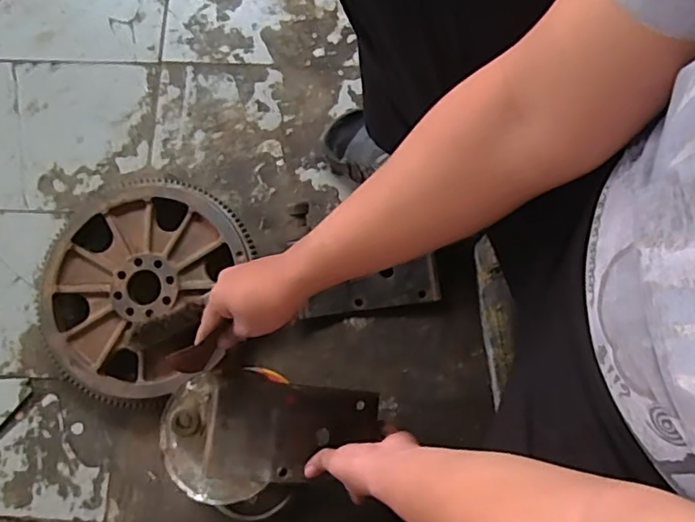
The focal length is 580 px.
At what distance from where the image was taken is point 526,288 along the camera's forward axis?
1.564 ft

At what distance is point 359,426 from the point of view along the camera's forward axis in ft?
2.218

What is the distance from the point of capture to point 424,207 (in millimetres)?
450

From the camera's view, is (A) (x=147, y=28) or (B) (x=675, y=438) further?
(A) (x=147, y=28)

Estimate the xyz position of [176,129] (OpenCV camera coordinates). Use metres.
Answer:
(-0.260, -0.201, 0.882)

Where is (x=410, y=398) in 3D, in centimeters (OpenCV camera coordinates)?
(8.6, 18.9, 79.6)

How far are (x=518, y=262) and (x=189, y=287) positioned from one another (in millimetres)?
486

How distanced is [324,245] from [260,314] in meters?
0.097

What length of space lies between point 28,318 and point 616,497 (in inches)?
31.42

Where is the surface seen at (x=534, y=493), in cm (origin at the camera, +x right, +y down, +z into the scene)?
(11.7, 14.5, 36.2)

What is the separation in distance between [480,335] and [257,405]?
1.098ft

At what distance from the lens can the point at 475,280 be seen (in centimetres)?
81.0

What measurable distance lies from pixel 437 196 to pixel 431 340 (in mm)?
408

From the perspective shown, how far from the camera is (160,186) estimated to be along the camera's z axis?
0.823 meters

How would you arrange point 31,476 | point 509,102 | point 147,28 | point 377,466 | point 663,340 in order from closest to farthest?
point 663,340
point 509,102
point 377,466
point 31,476
point 147,28

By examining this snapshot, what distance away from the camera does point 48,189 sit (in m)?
0.864

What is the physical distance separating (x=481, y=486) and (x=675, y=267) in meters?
0.196

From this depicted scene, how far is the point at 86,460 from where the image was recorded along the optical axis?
2.597ft

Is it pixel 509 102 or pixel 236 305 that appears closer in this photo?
pixel 509 102

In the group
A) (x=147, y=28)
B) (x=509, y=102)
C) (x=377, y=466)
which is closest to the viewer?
(x=509, y=102)

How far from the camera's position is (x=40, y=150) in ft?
2.853

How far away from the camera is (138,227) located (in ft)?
2.685

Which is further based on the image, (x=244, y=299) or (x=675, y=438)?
(x=244, y=299)
